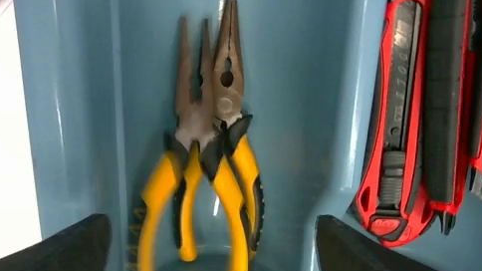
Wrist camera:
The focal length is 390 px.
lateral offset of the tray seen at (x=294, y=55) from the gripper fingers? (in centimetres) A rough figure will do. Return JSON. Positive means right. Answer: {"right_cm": 4}
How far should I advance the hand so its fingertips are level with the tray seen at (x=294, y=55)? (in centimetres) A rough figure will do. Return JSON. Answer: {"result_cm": 11}
